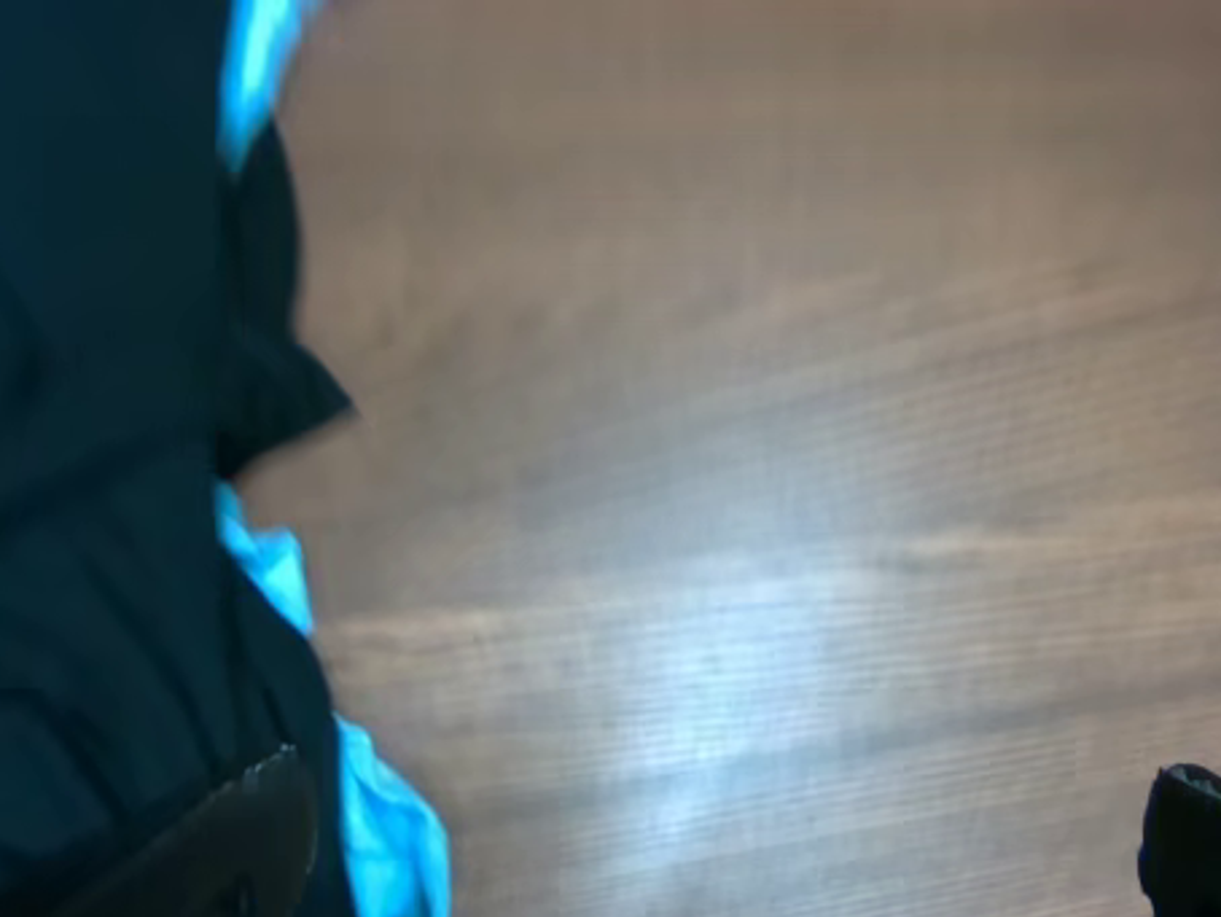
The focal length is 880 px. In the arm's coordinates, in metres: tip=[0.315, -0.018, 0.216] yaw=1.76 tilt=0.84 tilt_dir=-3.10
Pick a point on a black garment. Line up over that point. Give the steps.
Black garment: at (95, 673)
Going straight down, the gripper lands at: (628, 815)
Gap right in the image ≈ -0.160 m
Gap up in the image ≈ 0.037 m
Image right, in the arm's axes = (cos(yaw), sin(yaw)) = (cos(1.76), sin(1.76)) = (-0.188, 0.982)
Image up, in the arm's axes = (-sin(yaw), cos(yaw)) = (-0.982, -0.188)
Move = gap right · image right + gap up · image up = -0.160 · (-0.188, 0.982) + 0.037 · (-0.982, -0.188) = (-0.006, -0.164) m
Target = tip + move = (0.315, -0.018) + (-0.006, -0.164) = (0.309, -0.182) m
Distance to move = √((-0.006)² + (-0.164)²) = 0.164 m
Lined up already (within 0.02 m)? 0.164 ≥ 0.02, so no
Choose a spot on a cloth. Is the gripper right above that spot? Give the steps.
Cloth: at (394, 832)
Going straight down, the gripper lands at: (628, 815)
Gap right in the image ≈ -0.075 m
Gap up in the image ≈ -0.006 m
Image right, in the arm's axes = (cos(yaw), sin(yaw)) = (cos(1.76), sin(1.76)) = (-0.188, 0.982)
Image up, in the arm's axes = (-sin(yaw), cos(yaw)) = (-0.982, -0.188)
Move = gap right · image right + gap up · image up = -0.075 · (-0.188, 0.982) + (-0.006) · (-0.982, -0.188) = (0.020, -0.073) m
Target = tip + move = (0.315, -0.018) + (0.020, -0.073) = (0.335, -0.091) m
Distance to move = √(0.020² + (-0.073)²) = 0.076 m
Lined up (within 0.02 m)? 0.076 ≥ 0.02, so no
